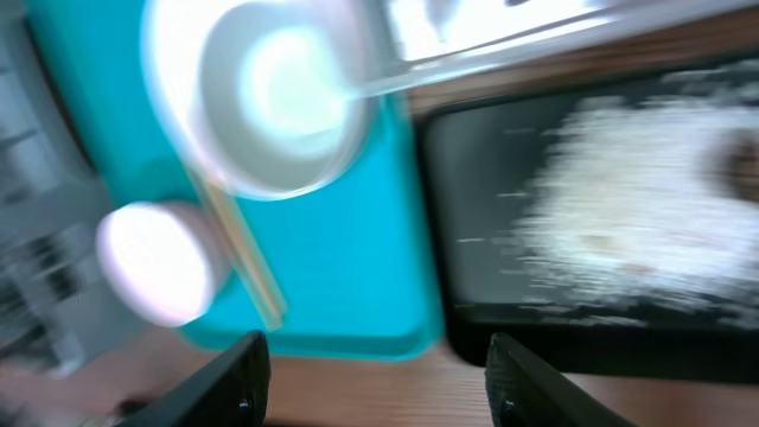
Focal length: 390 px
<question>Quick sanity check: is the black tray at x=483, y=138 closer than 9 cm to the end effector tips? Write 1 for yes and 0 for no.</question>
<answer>0</answer>
